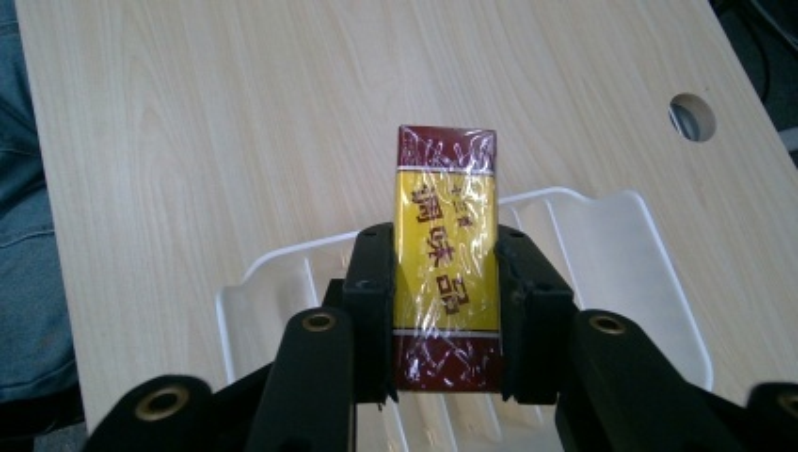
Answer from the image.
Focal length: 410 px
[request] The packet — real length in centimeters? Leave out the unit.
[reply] 6.5
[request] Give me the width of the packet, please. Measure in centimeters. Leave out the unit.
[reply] 2.2
